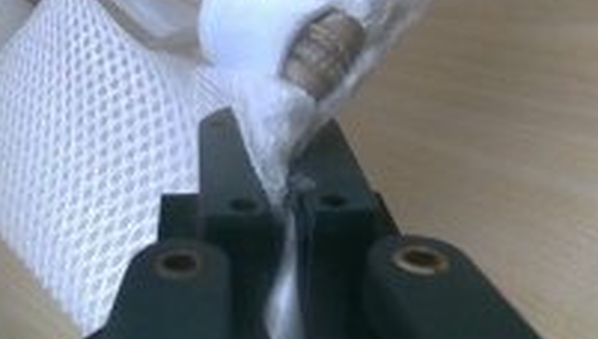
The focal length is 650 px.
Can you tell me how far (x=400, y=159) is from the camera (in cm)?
17.7

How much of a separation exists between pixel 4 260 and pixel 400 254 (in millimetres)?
212

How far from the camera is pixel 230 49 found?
116mm

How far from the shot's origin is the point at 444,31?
183 millimetres

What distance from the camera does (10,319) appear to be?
0.230 metres

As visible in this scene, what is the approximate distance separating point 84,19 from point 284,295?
0.452ft

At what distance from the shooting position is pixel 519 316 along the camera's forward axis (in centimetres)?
6.5

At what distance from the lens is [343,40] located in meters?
0.103

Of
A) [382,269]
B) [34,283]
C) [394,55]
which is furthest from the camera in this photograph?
[34,283]

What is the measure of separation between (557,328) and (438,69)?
2.78 inches

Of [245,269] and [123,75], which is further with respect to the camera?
[123,75]

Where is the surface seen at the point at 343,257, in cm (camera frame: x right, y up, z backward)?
(0.5, -1.1, -8.2)

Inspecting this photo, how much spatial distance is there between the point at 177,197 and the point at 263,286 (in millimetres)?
18

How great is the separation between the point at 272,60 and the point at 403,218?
0.263 feet

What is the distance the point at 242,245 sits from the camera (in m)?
0.081

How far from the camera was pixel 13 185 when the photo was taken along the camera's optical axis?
185 mm

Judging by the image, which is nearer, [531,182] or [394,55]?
[531,182]

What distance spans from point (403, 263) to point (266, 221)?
1.7cm

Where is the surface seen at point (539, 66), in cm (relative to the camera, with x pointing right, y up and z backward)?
(5.8, 2.6, -16.7)

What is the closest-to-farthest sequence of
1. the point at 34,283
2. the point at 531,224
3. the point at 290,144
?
the point at 290,144 < the point at 531,224 < the point at 34,283

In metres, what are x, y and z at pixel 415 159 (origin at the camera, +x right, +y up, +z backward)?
(0.030, 0.003, -0.176)

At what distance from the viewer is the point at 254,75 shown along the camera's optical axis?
10.7 centimetres

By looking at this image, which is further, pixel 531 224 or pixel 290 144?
pixel 531 224
